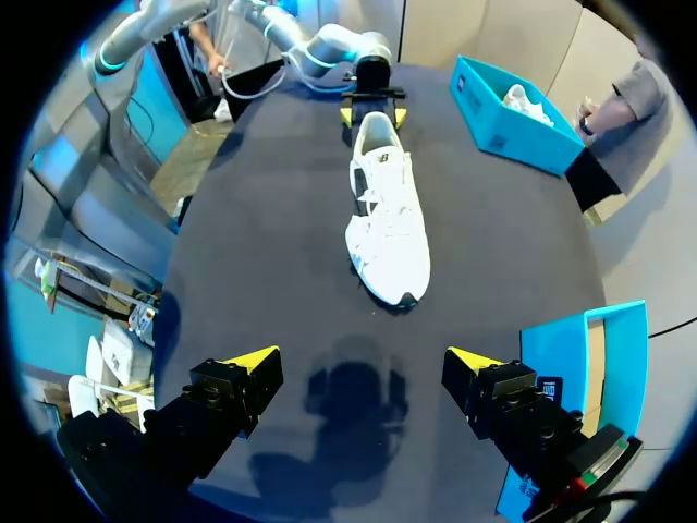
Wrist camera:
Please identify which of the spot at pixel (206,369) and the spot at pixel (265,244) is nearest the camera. The spot at pixel (206,369), by the look of it.
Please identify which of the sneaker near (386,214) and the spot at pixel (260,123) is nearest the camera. The sneaker near (386,214), by the look of it.
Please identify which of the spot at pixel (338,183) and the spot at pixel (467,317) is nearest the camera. The spot at pixel (467,317), by the look of it.
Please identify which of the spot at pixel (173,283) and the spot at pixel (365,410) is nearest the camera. The spot at pixel (365,410), by the look of it.
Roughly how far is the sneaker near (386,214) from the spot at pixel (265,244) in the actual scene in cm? Looks like 20.1 centimetres.
